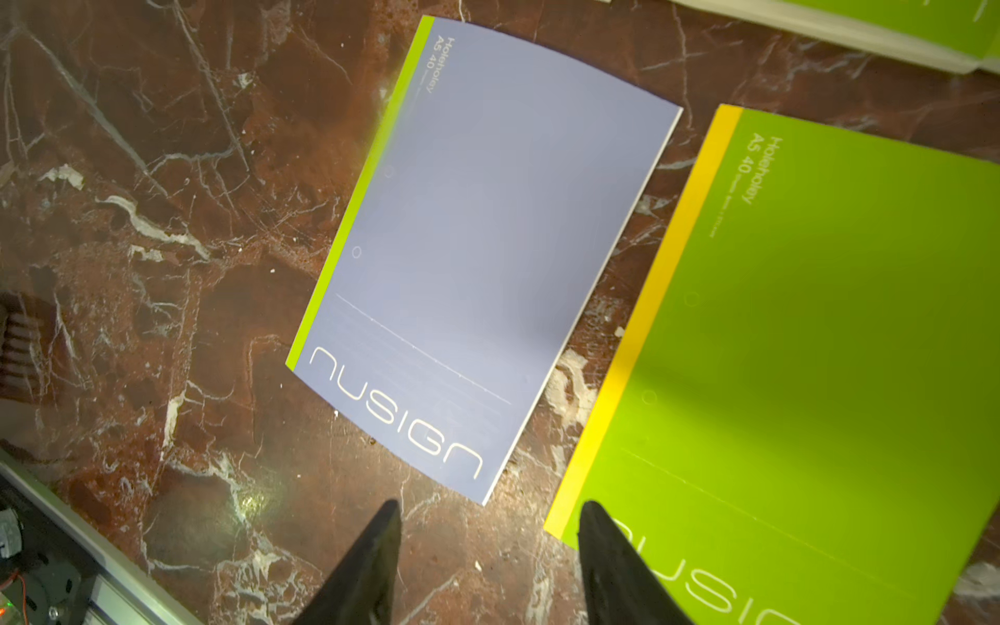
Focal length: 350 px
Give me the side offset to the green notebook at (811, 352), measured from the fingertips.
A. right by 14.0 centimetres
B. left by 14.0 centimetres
A
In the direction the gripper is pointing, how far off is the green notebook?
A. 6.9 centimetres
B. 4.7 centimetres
A
